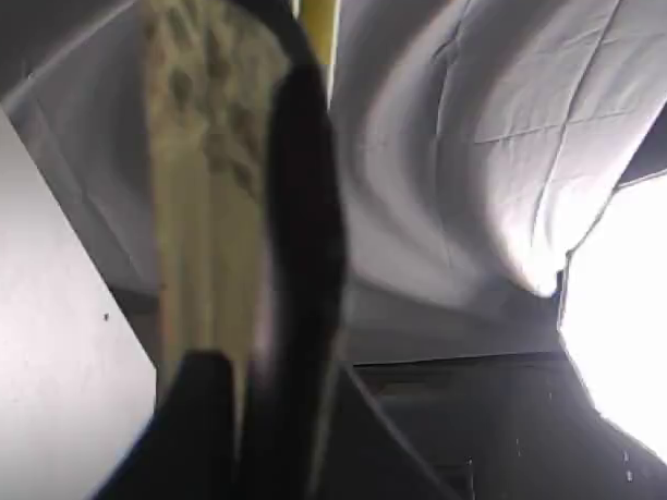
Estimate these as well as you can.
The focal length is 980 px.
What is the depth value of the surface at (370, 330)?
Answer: Around 312cm
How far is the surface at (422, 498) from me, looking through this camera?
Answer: Around 8cm
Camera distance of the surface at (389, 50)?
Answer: Around 177cm
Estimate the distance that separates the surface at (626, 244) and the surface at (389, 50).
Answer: Around 148cm
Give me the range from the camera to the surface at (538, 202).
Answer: Around 252cm
